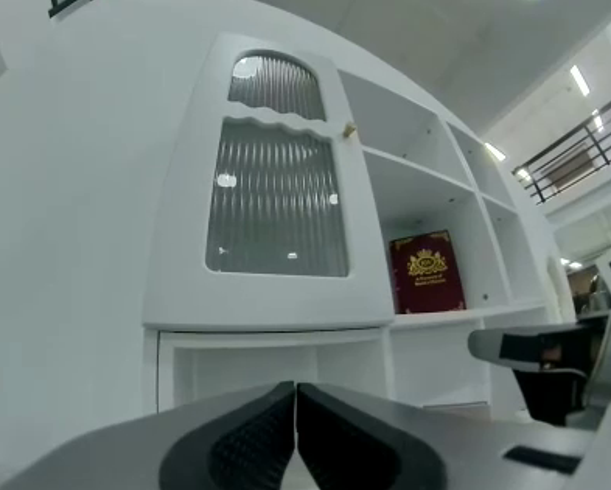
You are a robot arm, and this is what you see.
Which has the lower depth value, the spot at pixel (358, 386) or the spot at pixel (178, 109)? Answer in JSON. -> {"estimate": "spot at pixel (358, 386)"}
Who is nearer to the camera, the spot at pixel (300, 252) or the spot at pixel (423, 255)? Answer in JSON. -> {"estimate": "spot at pixel (300, 252)"}
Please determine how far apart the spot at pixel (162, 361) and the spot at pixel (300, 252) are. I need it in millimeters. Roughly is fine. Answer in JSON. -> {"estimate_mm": 200}
